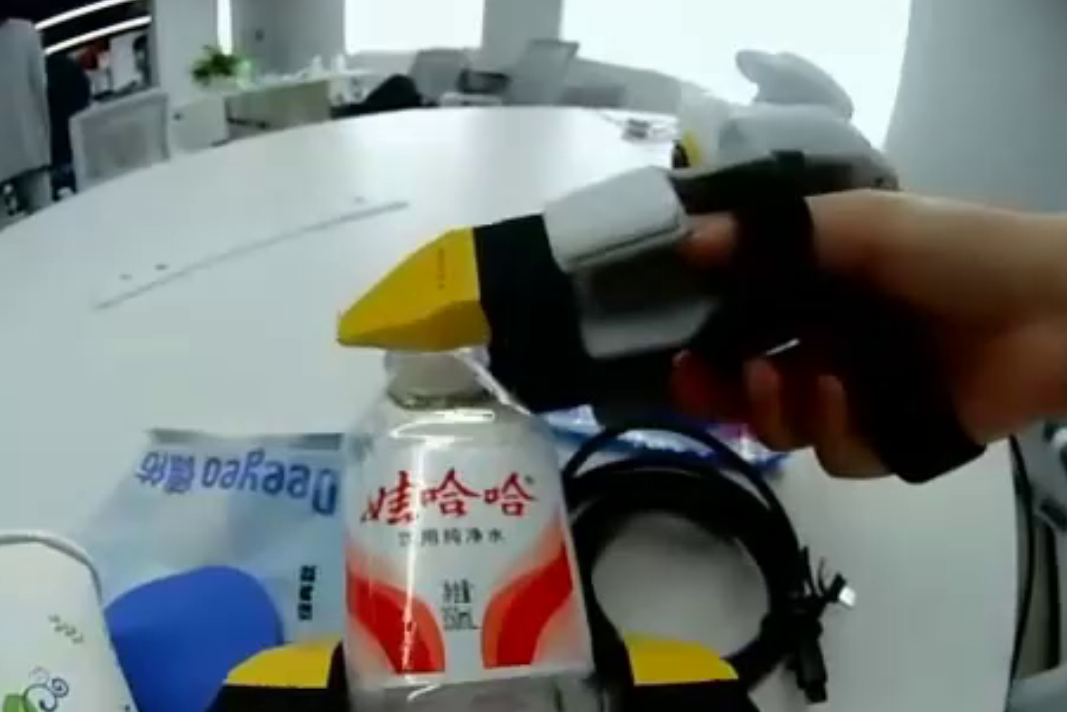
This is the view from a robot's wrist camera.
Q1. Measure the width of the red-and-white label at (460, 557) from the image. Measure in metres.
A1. roughly 0.048 metres

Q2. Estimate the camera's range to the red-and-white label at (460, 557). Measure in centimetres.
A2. roughly 9.6 centimetres

